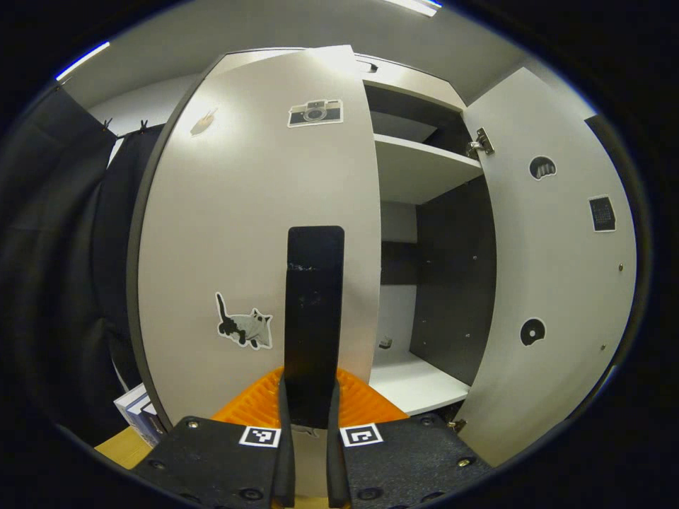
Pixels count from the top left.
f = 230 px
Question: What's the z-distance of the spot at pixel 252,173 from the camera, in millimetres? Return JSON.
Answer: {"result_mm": 157}

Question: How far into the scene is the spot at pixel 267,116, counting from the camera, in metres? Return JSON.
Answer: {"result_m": 0.168}

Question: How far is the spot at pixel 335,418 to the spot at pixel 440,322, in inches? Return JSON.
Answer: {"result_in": 17.6}

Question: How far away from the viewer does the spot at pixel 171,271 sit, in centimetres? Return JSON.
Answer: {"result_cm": 14.3}

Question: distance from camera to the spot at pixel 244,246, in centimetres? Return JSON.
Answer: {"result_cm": 15.0}

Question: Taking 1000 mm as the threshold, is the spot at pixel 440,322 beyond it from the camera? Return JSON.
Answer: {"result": false}

